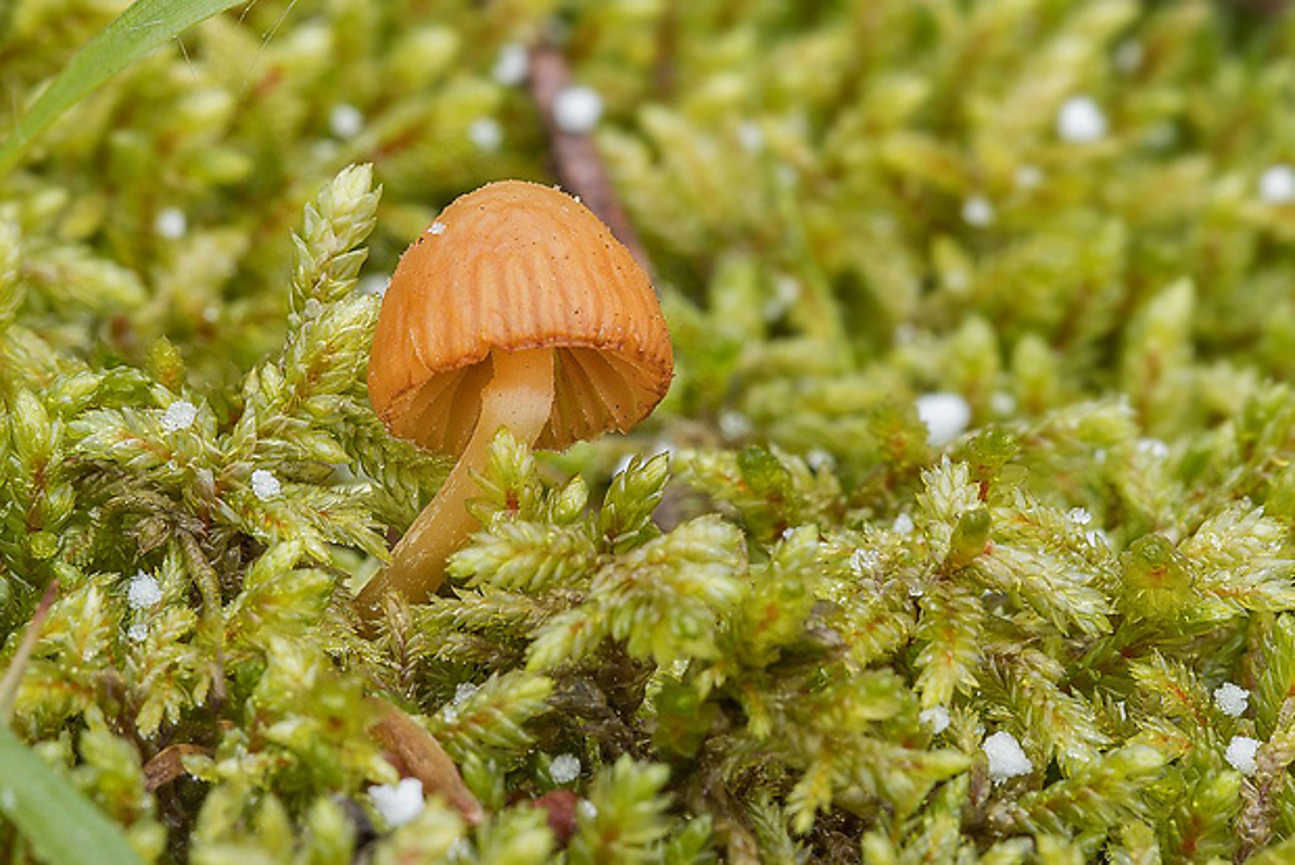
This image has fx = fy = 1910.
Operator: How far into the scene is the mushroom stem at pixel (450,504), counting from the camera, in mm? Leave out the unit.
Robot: 60
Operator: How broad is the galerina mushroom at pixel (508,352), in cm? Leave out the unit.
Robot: 0.8
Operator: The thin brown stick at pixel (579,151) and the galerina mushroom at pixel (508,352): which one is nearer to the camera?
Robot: galerina mushroom
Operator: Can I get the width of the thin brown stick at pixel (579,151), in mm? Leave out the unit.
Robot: 2
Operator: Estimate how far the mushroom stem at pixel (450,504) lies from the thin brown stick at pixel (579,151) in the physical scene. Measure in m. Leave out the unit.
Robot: 0.031
